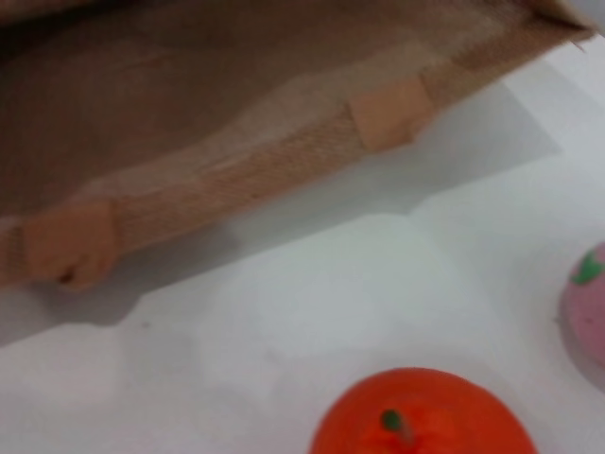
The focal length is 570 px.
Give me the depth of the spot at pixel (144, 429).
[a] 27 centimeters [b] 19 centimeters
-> a
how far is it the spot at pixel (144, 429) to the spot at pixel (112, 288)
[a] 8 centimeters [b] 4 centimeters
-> a
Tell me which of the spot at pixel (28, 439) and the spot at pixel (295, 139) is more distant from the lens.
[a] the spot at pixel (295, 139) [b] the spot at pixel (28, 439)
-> a
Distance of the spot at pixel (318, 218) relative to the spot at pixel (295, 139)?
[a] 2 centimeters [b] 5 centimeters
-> b
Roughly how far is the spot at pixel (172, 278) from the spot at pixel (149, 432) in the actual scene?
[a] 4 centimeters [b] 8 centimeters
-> b
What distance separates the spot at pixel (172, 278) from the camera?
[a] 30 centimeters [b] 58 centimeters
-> a
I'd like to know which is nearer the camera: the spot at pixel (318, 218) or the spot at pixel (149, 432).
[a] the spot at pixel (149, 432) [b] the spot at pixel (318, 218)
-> a
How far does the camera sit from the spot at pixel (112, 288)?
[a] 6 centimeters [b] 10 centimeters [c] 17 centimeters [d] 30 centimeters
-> d
